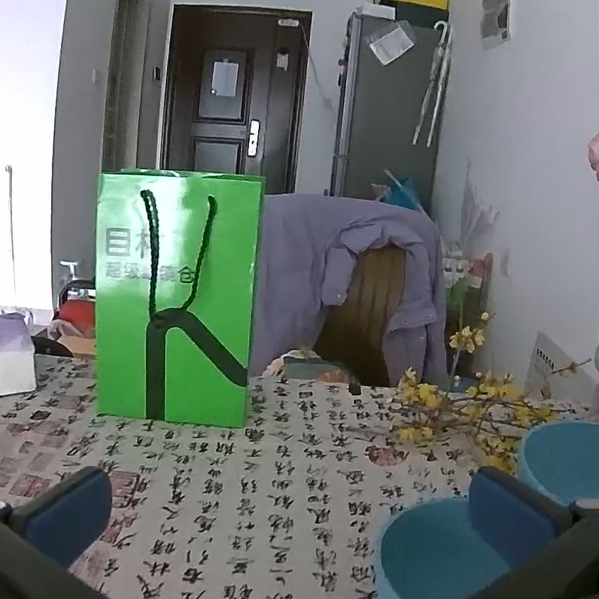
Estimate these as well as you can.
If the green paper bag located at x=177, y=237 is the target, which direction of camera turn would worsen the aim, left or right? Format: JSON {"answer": "right"}
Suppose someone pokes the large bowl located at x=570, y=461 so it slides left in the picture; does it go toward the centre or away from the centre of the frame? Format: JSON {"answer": "toward the centre"}
